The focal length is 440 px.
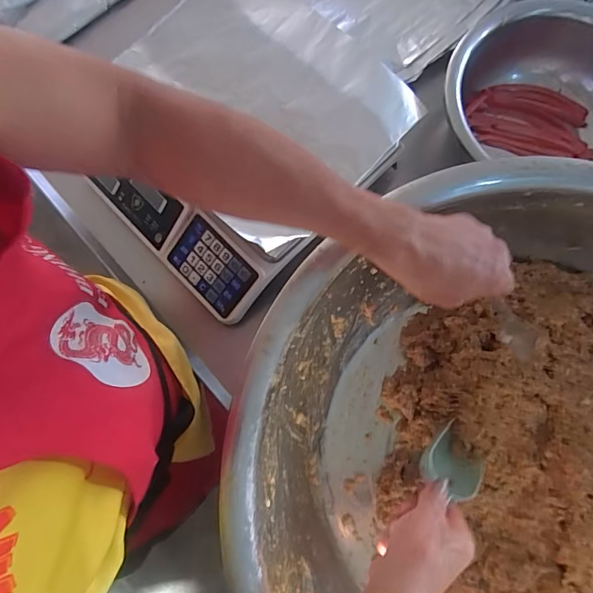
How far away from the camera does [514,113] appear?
0.654 metres

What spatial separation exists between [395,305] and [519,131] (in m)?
0.330

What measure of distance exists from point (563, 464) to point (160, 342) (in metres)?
0.451

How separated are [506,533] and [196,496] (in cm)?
36.7

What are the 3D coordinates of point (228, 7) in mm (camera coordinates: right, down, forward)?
(-93, -393, 590)

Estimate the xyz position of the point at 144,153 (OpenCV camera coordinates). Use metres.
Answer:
(-0.109, -0.102, 0.309)

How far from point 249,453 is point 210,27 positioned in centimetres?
54.9

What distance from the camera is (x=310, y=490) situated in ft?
1.693

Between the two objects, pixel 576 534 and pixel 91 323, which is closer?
pixel 91 323

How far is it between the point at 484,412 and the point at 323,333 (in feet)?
0.655

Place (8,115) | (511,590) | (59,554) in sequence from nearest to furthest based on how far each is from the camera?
(59,554), (8,115), (511,590)

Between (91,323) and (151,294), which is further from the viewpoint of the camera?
(151,294)

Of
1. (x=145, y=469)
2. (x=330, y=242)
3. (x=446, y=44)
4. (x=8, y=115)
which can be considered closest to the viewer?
(x=8, y=115)

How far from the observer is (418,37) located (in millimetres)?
677

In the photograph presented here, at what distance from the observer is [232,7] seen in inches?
23.17

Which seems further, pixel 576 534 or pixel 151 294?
pixel 151 294

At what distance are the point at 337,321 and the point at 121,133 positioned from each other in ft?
1.034

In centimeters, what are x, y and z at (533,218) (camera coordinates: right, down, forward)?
(27.5, -9.2, 51.1)

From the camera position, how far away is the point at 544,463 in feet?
1.572

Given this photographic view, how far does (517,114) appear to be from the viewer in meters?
0.653

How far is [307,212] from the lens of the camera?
0.345m

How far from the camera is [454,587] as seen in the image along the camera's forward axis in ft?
1.572

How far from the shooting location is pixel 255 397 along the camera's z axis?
0.395 meters
